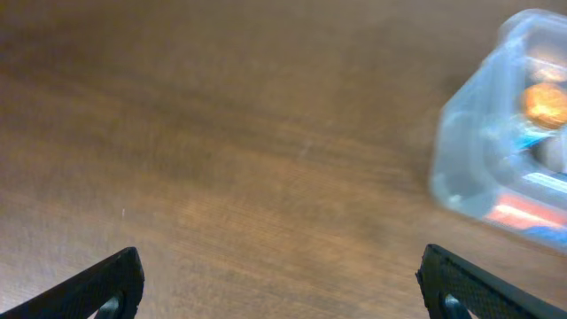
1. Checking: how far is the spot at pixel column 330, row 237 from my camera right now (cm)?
Approx. 22.8 cm
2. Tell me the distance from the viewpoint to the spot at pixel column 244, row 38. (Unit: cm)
Approx. 30.2 cm
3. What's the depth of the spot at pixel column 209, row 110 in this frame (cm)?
Approx. 26.4 cm
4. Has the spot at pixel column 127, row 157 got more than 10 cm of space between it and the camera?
Yes
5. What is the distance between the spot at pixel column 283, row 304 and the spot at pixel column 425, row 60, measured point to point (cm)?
Approx. 28.0 cm
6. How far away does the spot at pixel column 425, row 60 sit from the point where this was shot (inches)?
Approx. 12.1 in
